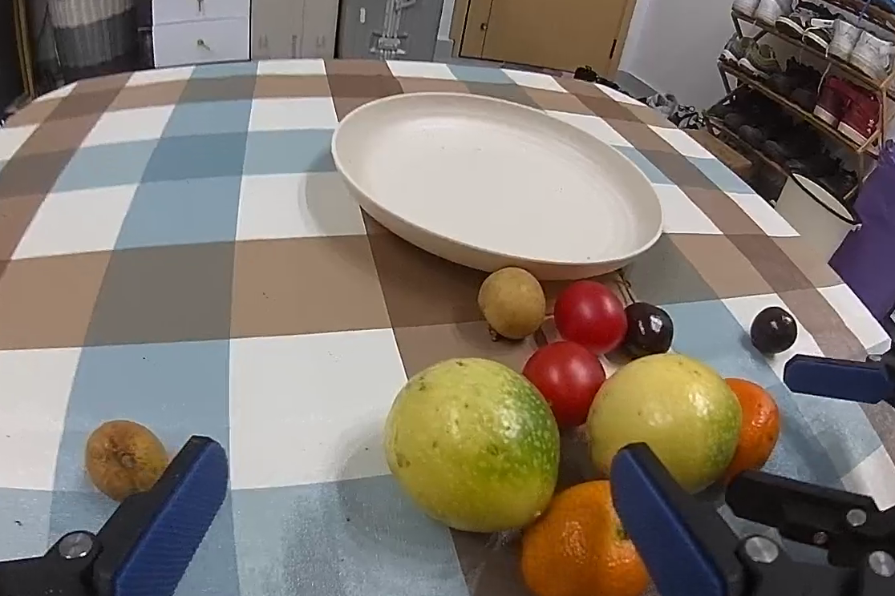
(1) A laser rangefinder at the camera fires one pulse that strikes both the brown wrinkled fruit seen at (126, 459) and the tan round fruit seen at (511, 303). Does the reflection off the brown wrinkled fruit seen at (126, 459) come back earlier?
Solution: yes
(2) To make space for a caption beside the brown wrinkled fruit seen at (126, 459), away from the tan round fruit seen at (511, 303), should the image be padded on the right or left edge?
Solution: left
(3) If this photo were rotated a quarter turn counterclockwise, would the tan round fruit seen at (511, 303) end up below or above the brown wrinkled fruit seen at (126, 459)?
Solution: above
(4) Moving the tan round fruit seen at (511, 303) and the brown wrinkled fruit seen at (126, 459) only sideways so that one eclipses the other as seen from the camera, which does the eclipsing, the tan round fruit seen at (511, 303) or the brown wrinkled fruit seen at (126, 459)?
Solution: the brown wrinkled fruit
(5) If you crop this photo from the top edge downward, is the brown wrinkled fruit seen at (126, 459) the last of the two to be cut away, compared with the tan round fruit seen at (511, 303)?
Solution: yes
